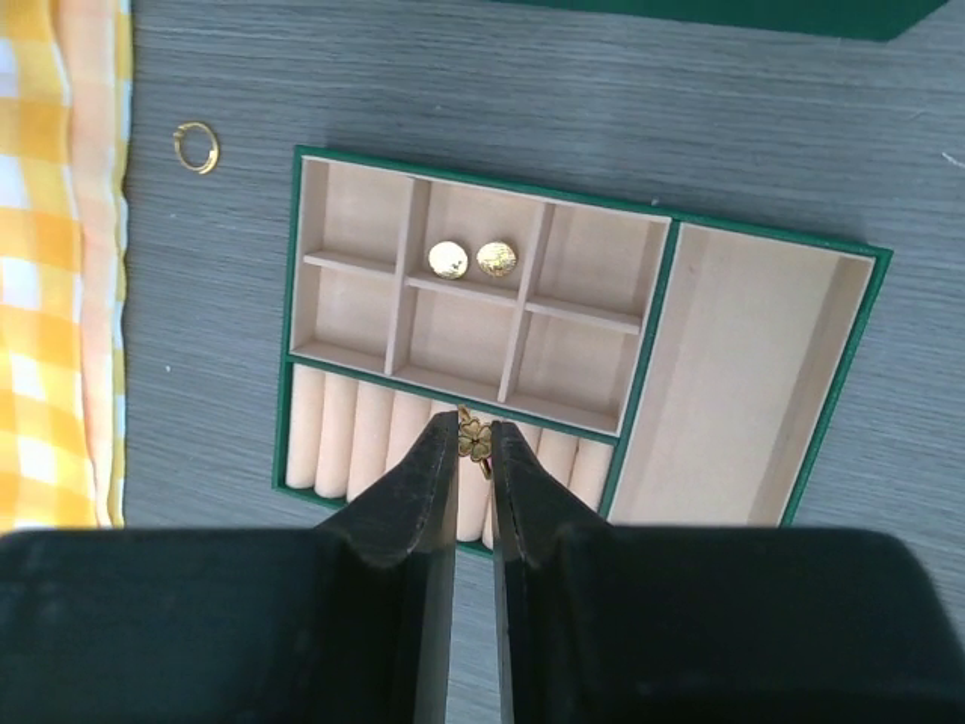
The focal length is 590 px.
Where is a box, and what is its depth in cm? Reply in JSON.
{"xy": [665, 350], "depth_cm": 23.1}
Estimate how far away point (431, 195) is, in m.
0.237
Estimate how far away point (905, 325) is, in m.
0.210
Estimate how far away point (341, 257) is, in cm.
25.1
